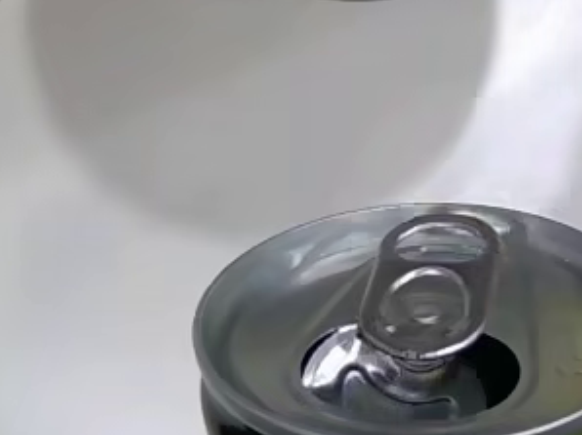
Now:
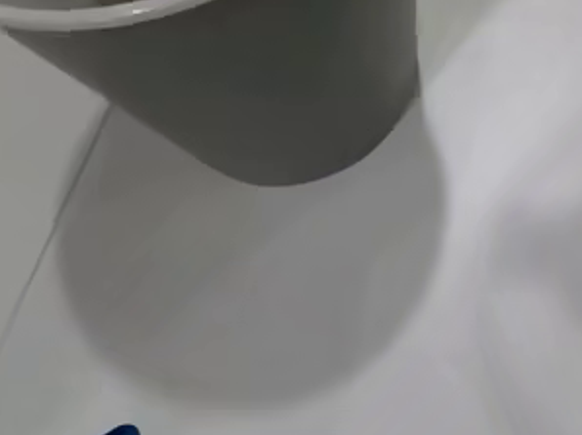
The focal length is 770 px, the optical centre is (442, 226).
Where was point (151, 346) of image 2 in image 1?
[113, 125]
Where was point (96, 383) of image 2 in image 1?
[40, 146]
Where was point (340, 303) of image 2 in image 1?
[338, 145]
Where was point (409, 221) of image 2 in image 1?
[440, 79]
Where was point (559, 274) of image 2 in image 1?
out of view
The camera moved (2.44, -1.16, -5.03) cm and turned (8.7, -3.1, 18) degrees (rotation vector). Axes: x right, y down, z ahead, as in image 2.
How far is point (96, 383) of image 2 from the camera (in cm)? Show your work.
Match in image 1: (40, 146)
Lens distortion: small
With the camera's turn undone = (40, 146) rotated by (-8.7, 3.1, -18) degrees = (101, 381)
Disparity in x = 101 − 96 = 5 px, too small to triangulate
Depth by eye ≈ 41.7 cm
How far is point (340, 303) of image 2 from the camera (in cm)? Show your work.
Match in image 1: (338, 145)
Lens distortion: small
With the camera's turn undone = (338, 145) rotated by (-8.7, 3.1, -18) degrees = (378, 290)
Disparity in x = 378 − 340 = 38 px
Pixels from centre = 378 − 442 = -64 px
Depth = (focal length × move right − pixels from centre × move ahead) / disparity = (770 × 2.44 − (-64) × (-5.03)) / 38 = (1878.8 − 321.92) / 38 = 1556.88 / 38 = 41.0 cm
